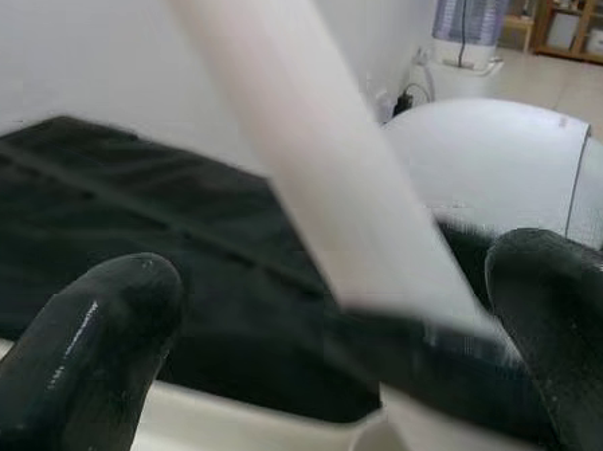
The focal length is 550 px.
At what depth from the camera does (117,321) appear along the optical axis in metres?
0.074

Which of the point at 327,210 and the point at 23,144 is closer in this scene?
the point at 327,210

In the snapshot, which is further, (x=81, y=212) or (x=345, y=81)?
(x=81, y=212)

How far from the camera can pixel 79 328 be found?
0.226ft

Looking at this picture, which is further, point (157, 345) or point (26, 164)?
point (26, 164)

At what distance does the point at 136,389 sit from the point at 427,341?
0.327 ft

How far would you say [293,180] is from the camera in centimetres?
17.3

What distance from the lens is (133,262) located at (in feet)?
0.288

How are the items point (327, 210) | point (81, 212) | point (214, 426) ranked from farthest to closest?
point (81, 212) > point (214, 426) > point (327, 210)

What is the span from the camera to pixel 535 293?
0.090 metres

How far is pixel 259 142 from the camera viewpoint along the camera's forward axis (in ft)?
0.574

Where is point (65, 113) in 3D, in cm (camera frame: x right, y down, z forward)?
(-25.4, -12.0, 57.0)

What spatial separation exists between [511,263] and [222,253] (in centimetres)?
28.6

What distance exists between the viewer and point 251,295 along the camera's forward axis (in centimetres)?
33.2

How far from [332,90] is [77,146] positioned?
39.6 centimetres

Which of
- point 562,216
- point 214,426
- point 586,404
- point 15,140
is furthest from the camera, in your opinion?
point 562,216

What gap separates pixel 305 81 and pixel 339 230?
4.7 centimetres

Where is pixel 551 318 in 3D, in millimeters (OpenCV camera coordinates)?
(38, 14, 86)

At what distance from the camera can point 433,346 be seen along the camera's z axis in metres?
0.159

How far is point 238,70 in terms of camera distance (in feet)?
0.544

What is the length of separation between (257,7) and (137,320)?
0.373ft

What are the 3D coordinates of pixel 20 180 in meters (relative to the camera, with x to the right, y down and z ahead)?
(-0.228, -0.036, 0.435)

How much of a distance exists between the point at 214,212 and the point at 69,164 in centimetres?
15.2
